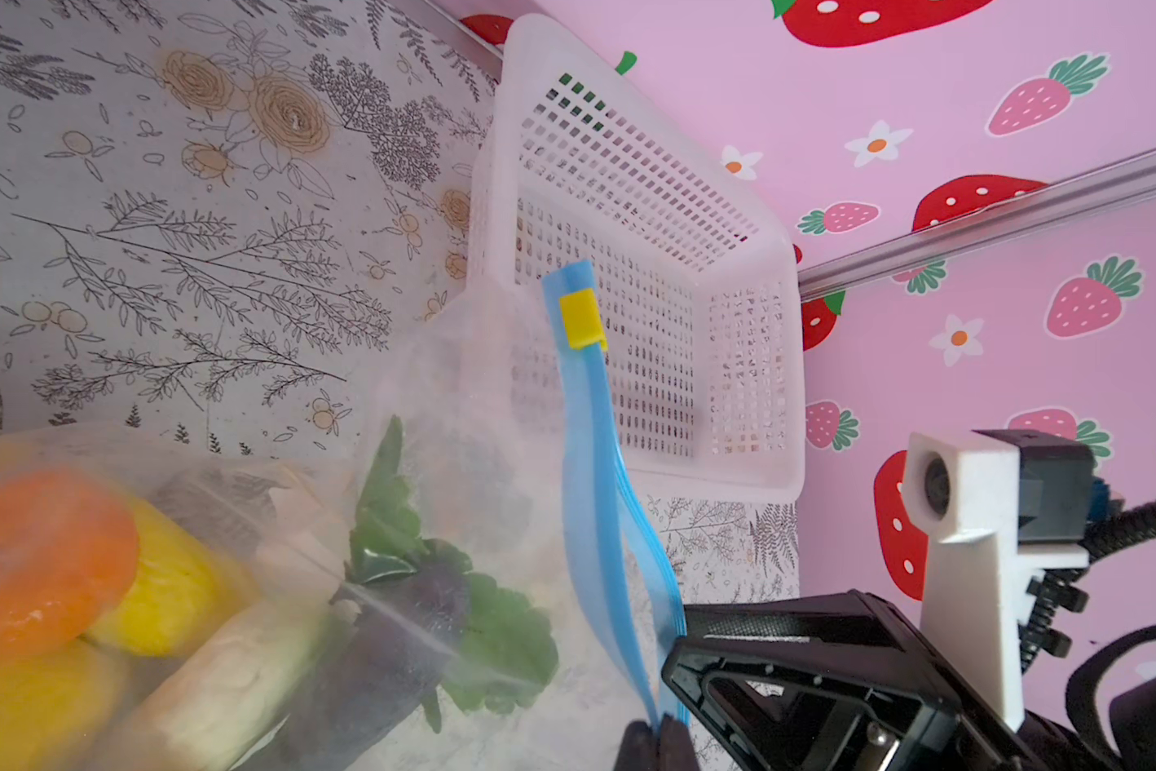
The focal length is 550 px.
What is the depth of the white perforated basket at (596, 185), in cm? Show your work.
Physical size: about 38.9 cm
Opposite edges: (499, 86), (802, 476)
Size in pixels = sqrt((802 - 499)^2 + (476 - 86)^2) = 494 px
Distance from the camera = focal length * physical size / size in pixels = 550 * 38.9 / 494 = 43.3 cm
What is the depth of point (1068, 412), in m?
0.616
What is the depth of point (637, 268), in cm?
53.4
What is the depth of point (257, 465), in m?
0.288
